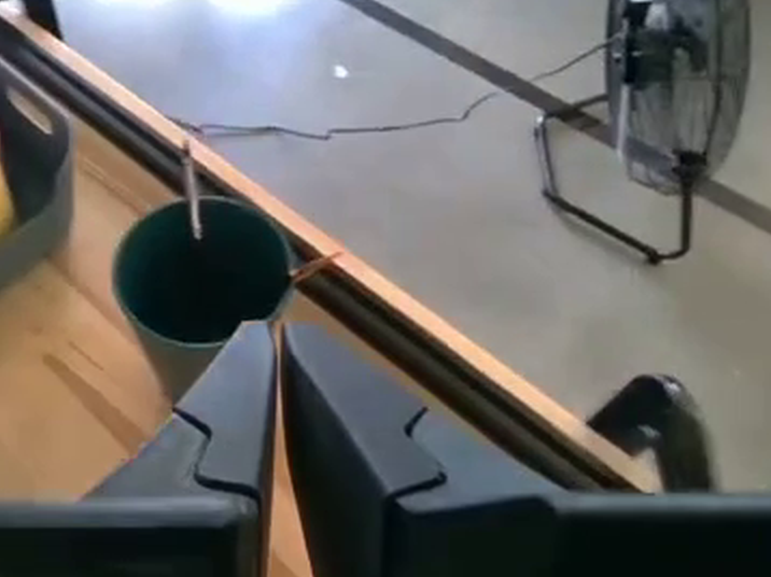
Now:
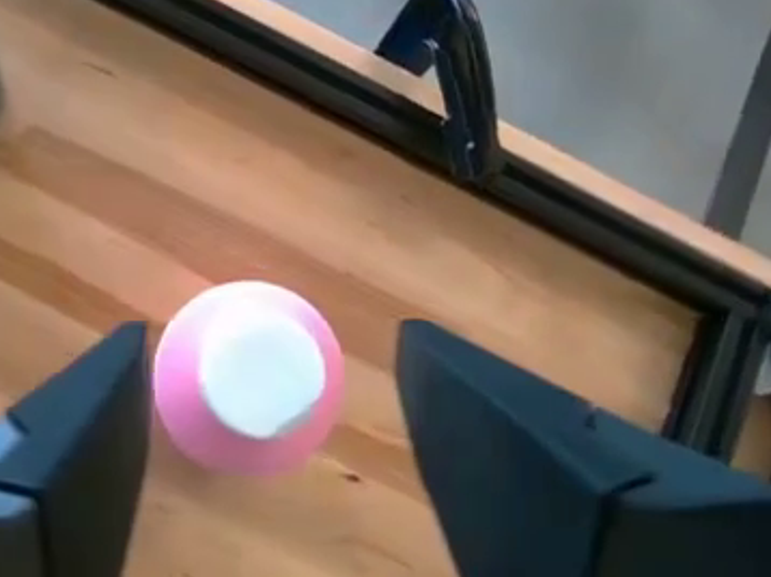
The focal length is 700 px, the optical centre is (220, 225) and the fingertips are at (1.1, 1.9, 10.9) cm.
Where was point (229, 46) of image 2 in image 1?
[459, 392]
